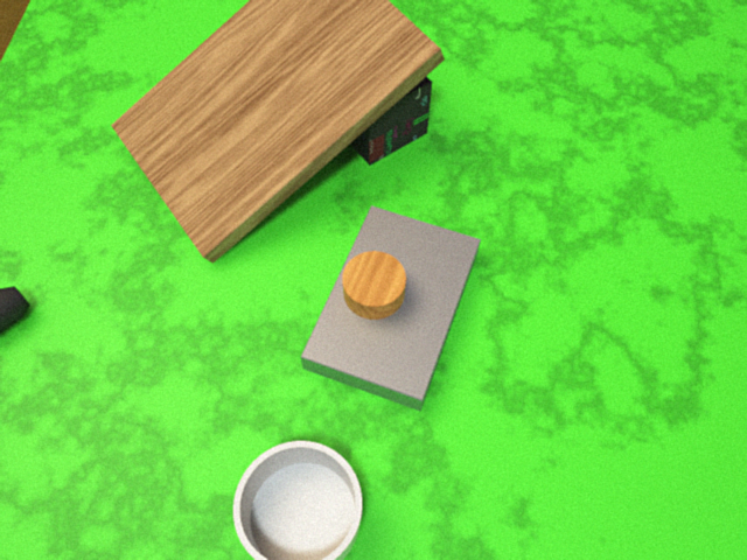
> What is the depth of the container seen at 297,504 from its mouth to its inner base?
2.3 centimetres
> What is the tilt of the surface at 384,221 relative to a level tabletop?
0°
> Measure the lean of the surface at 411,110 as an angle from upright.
0°
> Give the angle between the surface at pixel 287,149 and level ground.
21°
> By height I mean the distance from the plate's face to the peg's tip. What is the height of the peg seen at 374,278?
1.5 centimetres
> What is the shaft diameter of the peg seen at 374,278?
3.1 centimetres
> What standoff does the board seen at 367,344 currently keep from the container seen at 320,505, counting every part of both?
4.0 centimetres
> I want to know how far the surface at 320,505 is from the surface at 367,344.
7.8 centimetres
